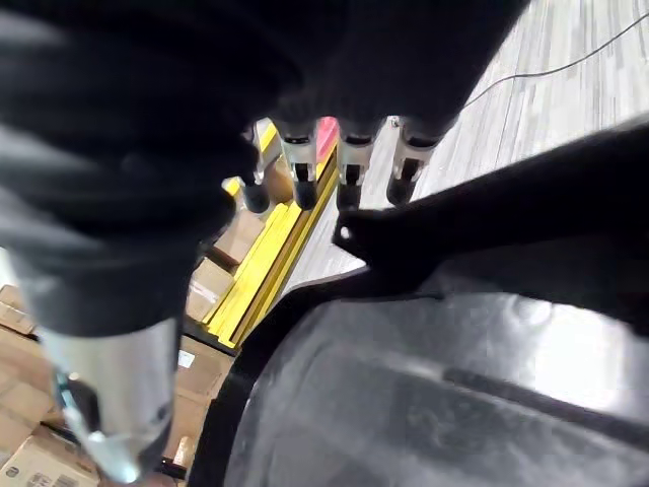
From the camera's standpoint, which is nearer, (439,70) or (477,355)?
(439,70)

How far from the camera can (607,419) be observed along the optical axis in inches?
3.74

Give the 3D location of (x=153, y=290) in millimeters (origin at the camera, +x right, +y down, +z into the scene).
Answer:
(-30, 6, 62)

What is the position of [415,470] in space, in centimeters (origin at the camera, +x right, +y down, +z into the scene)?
(4.3, 8.4, 12.9)

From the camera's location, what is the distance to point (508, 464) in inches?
4.12

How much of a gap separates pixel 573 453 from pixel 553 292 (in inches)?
2.14

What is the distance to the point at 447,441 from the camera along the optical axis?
0.401 feet

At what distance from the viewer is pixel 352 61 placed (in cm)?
7.0

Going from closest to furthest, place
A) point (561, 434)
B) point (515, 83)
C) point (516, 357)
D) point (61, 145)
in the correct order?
point (61, 145) → point (561, 434) → point (516, 357) → point (515, 83)

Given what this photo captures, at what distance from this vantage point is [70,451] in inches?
41.13

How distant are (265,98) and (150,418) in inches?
2.98

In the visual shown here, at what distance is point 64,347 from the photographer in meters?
0.061

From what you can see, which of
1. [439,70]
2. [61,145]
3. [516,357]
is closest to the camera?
[61,145]

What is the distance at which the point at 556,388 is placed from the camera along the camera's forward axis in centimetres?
10.7

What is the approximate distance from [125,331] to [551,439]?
12.6 centimetres

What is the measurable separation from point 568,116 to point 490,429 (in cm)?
103.8

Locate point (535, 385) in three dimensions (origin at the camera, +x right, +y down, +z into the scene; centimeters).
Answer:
(7.9, 4.3, 11.1)

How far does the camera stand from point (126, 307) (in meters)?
0.060

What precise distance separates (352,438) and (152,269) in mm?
143

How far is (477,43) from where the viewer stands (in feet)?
0.230

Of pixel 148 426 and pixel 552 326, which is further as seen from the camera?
pixel 552 326

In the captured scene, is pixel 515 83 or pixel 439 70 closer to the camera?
pixel 439 70

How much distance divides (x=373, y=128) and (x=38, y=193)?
0.297ft
